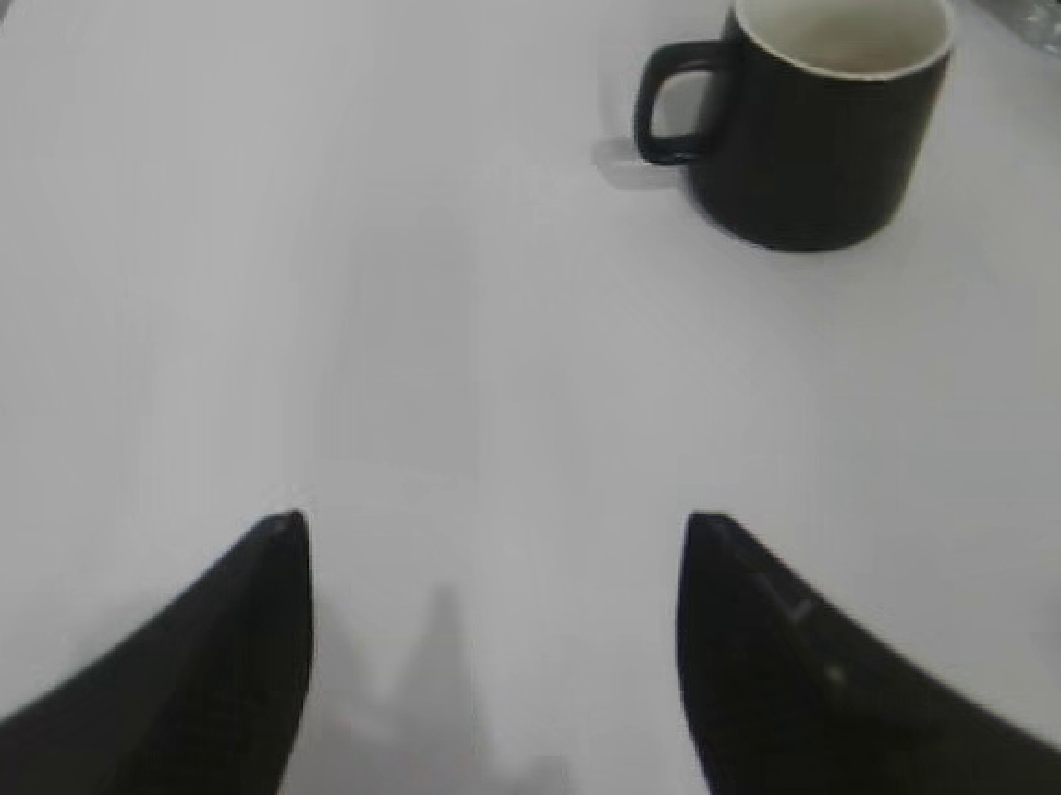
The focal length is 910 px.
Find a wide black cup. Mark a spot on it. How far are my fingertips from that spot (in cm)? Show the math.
Where the fingertips would meet: pixel (490, 604), depth: about 12.0 cm
Wide black cup: pixel (821, 98), depth: about 32.4 cm
Ahead = object depth - fingertip depth = 32.4 - 12.0 = 20.4 cm
Right of the fingertips: about 12.2 cm
Down from the fingertips: about -11.9 cm
Straight-line distance = sqrt(ahead^2 + right^2 + down^2) = sqrt(20.4^2 + 12.2^2 + (-11.9)^2) = 26.6 cm
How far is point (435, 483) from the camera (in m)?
0.314
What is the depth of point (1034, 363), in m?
0.338
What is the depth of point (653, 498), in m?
0.308
